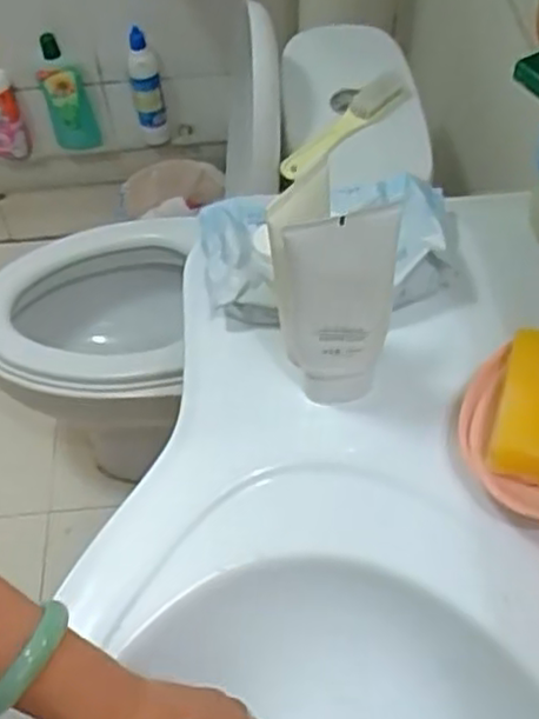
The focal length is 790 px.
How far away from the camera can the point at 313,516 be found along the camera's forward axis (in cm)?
55.3

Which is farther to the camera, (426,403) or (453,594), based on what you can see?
(426,403)

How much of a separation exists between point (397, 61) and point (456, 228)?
393 mm

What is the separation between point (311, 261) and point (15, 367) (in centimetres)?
82.7

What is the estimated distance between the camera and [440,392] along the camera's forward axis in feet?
1.982

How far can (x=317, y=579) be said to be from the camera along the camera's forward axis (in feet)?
1.778

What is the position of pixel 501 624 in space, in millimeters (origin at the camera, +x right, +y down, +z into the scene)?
(151, 172, 509)

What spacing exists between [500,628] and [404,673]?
0.075m

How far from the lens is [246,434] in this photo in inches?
23.24

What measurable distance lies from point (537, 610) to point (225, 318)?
0.316m

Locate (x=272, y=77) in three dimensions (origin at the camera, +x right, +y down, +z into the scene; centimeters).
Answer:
(0.4, -35.6, 101.7)

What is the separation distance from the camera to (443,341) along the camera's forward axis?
0.632m

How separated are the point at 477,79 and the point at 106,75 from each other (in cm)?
68.9

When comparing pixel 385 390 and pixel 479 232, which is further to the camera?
pixel 479 232

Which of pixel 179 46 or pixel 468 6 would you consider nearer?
pixel 468 6

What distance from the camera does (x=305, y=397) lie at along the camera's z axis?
23.81 inches

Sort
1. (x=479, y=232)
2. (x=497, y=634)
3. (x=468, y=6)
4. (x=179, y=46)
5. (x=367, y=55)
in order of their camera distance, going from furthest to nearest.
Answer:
(x=179, y=46) > (x=468, y=6) > (x=367, y=55) > (x=479, y=232) > (x=497, y=634)

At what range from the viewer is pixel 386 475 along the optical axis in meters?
0.566

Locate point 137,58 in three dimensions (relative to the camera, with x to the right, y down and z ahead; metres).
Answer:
(-0.247, -0.561, 1.499)

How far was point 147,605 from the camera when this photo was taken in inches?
20.86

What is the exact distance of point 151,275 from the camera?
1.357 metres

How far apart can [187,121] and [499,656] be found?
140.2 centimetres

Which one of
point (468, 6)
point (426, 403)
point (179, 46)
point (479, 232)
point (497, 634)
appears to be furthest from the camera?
point (179, 46)
